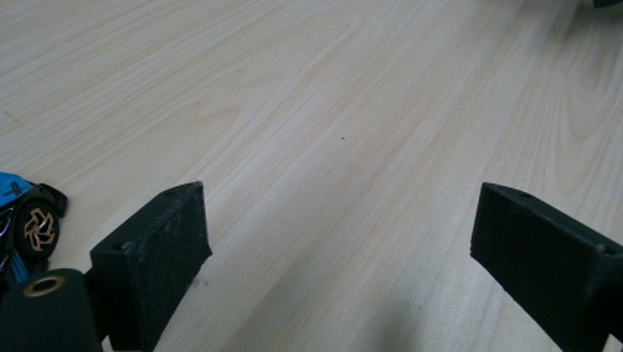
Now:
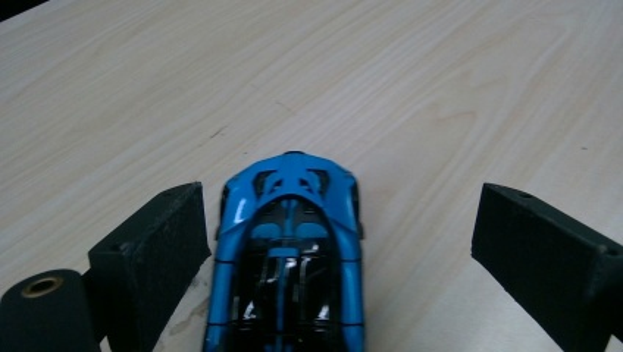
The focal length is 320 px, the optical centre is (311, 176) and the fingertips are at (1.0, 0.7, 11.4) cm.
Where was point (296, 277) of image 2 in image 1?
out of view
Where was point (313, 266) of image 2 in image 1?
out of view
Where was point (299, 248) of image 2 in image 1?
out of view
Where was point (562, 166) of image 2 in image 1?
[316, 158]
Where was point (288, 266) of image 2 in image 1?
out of view
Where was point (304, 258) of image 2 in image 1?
out of view
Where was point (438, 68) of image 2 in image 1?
[213, 65]
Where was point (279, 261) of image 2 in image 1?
out of view
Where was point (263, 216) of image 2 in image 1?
out of view
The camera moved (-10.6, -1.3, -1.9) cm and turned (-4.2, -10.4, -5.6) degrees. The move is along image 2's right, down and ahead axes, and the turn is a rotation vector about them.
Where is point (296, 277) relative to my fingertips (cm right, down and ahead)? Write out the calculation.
Same point in image 1: out of view, so can't triangulate
Estimated depth: about 12.3 cm
Right of the camera = (x - centre x) * depth / focal length = (296 - 311) * 12.3 / 320 = -0.6 cm
Down from the camera = (y - centre y) * depth / focal length = (277 - 176) * 12.3 / 320 = 3.9 cm
From the fingertips = (right, down, depth) - fingertips = (-0.6, 3.9, 12.3) - (1.0, 0.7, 11.4) = (-1.6, 3.2, 0.9) cm
Between the fingers? no
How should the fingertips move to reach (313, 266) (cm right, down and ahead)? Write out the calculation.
Same point in image 1: out of view, so can't triangulate
Estimated depth: about 12.7 cm
Right of the camera = (x - centre x) * depth / focal length = (313 - 311) * 12.7 / 320 = 0.1 cm
Down from the camera = (y - centre y) * depth / focal length = (266 - 176) * 12.7 / 320 = 3.6 cm
From the fingertips = (right, down, depth) - fingertips = (0.1, 3.6, 12.7) - (1.0, 0.7, 11.4) = (-0.9, 2.9, 1.3) cm
Between the fingers? no
